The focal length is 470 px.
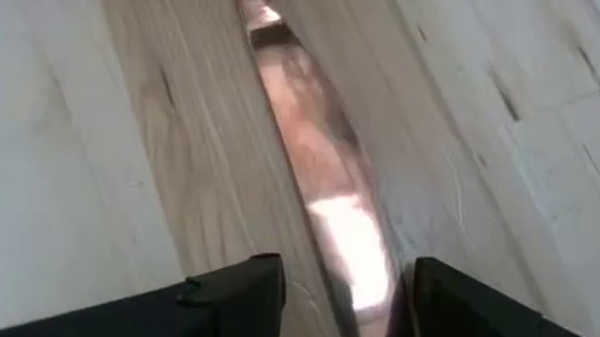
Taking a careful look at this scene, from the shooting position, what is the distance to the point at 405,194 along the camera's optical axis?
103mm

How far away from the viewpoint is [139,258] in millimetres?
100

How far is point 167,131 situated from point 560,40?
0.320 feet

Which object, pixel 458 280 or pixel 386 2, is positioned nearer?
pixel 458 280

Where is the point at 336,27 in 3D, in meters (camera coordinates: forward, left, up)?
(0.116, -0.009, 0.034)

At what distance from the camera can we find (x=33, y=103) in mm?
110

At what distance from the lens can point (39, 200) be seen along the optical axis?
0.104 meters

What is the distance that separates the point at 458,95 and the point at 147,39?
7.6 centimetres

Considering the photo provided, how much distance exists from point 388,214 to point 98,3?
0.287ft

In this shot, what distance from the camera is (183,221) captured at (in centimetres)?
10.3

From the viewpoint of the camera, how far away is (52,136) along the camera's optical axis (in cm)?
10.8

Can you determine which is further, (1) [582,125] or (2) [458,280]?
(1) [582,125]

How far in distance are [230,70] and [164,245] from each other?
4.4 cm

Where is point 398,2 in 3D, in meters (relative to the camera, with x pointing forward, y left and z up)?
(0.118, -0.025, 0.041)

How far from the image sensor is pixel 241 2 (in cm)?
11.8

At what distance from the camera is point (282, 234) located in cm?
10.1

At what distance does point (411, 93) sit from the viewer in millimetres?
111

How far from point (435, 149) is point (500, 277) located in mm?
31

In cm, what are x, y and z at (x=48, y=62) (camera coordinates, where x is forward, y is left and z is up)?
(11.3, 6.0, 2.5)
